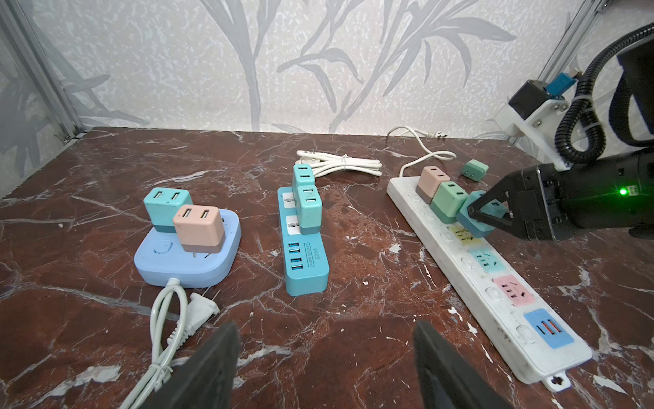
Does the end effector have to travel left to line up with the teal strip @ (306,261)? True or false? true
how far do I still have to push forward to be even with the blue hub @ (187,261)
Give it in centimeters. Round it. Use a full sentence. The forward distance from the fingertips along the approach axis to the blue hub @ (187,261) is 14 centimeters.
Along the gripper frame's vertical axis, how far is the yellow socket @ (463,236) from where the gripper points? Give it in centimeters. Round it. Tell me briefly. Shift 10 centimeters down.
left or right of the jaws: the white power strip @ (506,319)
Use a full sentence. Measured against the claw, the white power strip @ (506,319) lies right.
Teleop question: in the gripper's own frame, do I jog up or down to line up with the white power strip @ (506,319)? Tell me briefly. Go down.
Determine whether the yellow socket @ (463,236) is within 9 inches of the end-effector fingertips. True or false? false
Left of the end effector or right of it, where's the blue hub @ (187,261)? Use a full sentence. Horizontally, the blue hub @ (187,261) is offset from the gripper to the left.
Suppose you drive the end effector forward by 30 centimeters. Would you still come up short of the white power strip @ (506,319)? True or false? false
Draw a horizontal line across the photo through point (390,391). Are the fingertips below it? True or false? False.
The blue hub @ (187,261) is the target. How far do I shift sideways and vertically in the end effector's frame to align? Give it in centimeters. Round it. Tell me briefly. Go 15 centimeters left and 8 centimeters down.
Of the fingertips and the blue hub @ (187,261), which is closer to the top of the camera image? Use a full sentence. The blue hub @ (187,261) is nearer the top of the camera image than the fingertips.
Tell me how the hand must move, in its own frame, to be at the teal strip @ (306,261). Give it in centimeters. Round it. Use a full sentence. It's 2 centimeters left, 9 centimeters down and 15 centimeters forward in the gripper's frame.
